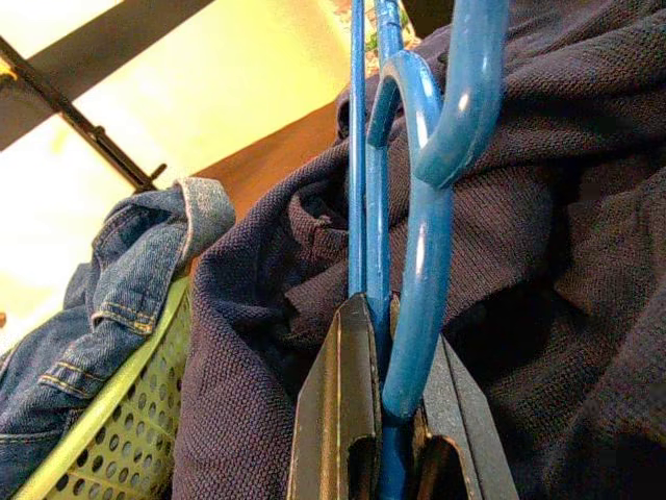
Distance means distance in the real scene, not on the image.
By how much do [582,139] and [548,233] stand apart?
3.0 cm

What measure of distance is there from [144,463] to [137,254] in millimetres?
110

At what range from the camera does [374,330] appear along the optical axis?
0.091 metres

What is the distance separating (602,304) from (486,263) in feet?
0.101

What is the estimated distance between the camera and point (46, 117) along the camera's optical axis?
2.729 ft

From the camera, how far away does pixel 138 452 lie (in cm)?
21.5

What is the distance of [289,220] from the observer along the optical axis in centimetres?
16.3

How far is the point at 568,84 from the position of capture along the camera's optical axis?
4.59 inches

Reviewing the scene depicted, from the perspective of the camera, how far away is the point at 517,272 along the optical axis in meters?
0.116

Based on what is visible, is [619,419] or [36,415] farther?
[36,415]

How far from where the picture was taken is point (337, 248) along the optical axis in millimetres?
153

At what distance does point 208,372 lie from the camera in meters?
0.124

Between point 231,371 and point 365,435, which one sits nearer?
point 365,435

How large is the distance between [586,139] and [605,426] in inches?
3.15

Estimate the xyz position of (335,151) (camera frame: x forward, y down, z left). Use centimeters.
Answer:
(16.9, -3.8, -0.3)

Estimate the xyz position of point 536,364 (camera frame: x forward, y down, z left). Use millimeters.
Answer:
(114, 33, -57)

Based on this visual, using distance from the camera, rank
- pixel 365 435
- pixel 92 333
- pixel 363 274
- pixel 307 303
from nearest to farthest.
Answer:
pixel 365 435, pixel 363 274, pixel 307 303, pixel 92 333

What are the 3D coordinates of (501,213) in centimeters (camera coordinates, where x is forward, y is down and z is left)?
(12.2, -0.9, -5.1)

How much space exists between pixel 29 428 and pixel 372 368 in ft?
0.583

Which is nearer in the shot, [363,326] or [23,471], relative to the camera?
[363,326]

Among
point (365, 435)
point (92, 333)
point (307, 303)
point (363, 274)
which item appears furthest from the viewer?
point (92, 333)

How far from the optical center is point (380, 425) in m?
0.065

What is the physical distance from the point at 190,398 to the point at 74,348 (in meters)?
0.105
